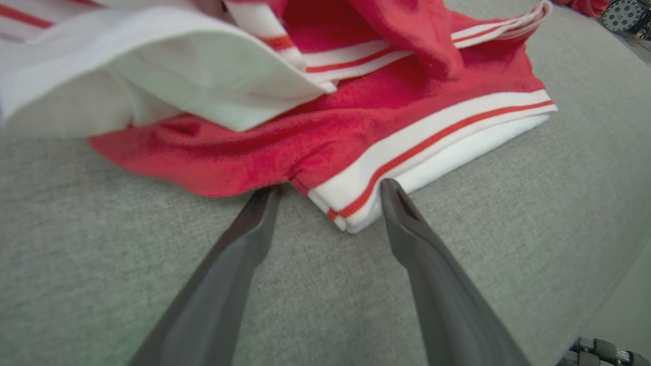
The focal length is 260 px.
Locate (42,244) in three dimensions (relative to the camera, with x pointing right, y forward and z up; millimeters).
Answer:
(-82, 70, -18)

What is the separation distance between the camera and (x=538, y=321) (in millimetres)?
107

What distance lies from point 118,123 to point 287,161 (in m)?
0.051

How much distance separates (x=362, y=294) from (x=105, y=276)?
7.9 centimetres

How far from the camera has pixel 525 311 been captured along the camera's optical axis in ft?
0.349

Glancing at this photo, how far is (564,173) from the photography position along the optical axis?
14.6 centimetres

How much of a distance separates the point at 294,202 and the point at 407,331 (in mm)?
60

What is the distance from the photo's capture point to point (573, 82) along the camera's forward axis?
0.198m

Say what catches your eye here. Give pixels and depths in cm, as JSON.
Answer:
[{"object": "garment", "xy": [354, 112], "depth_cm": 10.0}]

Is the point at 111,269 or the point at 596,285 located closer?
the point at 111,269

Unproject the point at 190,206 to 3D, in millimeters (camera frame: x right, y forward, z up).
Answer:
(-45, 84, -8)

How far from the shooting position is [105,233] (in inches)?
2.95

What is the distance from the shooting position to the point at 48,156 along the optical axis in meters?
0.078

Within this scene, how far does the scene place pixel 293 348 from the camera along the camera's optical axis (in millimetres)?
79

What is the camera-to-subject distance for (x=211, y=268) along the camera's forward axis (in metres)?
0.066

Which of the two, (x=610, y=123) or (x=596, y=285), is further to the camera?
(x=610, y=123)

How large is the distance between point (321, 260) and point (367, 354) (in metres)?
0.033

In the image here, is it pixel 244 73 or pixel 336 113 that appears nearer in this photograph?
pixel 244 73
